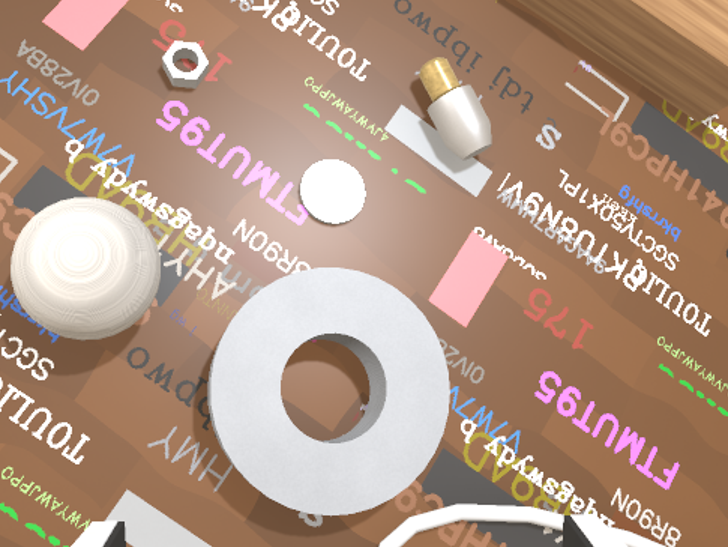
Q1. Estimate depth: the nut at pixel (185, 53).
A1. ~23cm

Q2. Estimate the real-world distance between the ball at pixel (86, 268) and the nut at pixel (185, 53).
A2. ~9cm

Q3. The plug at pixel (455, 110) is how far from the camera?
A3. ~24cm

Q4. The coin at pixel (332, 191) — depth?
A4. ~24cm

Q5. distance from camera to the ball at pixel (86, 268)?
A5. ~17cm

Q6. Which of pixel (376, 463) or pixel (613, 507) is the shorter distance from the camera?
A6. pixel (376, 463)

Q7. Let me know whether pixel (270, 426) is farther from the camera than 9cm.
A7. yes

